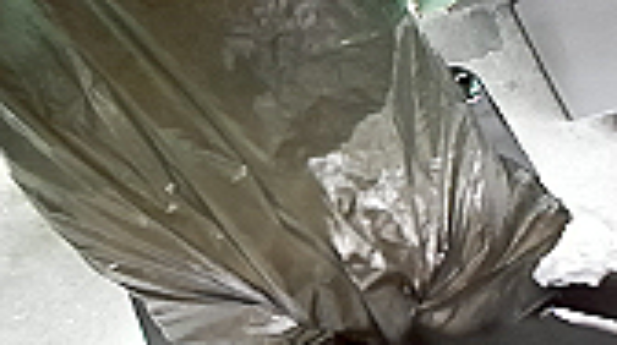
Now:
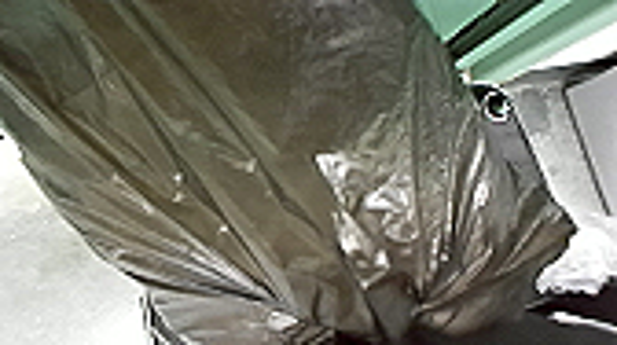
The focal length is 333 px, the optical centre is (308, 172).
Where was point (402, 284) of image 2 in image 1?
moved
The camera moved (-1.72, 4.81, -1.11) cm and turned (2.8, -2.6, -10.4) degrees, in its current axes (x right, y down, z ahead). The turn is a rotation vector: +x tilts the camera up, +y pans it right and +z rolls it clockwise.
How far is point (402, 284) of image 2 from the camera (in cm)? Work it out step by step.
Match in image 1: it moved, so can't triangulate
Depth ≈ 13.9 cm
